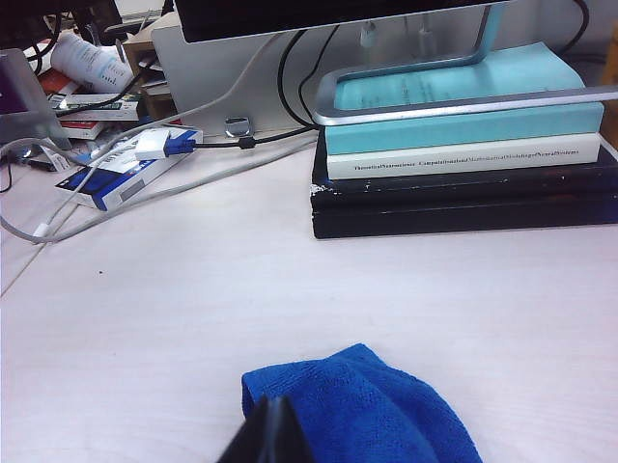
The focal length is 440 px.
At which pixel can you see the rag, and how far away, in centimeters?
[372, 410], 23.7 centimeters

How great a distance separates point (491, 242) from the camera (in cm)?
41.3

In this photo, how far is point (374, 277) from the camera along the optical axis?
398mm

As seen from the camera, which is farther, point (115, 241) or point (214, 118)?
point (214, 118)

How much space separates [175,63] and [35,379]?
44.8 centimetres

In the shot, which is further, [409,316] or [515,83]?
[515,83]

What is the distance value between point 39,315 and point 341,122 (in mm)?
344

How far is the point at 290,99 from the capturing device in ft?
2.117

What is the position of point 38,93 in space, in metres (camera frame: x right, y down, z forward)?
(-0.417, -0.207, 0.664)

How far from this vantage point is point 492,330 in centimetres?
33.6

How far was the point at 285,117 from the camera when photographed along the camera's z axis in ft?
2.186

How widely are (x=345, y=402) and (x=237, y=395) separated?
0.112m

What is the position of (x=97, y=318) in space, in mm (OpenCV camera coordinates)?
(-199, 81, 405)

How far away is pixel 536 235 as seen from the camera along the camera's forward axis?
1.353 ft

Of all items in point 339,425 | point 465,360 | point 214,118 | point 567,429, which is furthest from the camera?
point 214,118

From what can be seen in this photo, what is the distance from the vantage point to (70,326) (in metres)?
0.401

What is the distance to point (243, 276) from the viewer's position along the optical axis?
1.388 feet

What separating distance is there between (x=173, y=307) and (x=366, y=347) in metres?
0.186
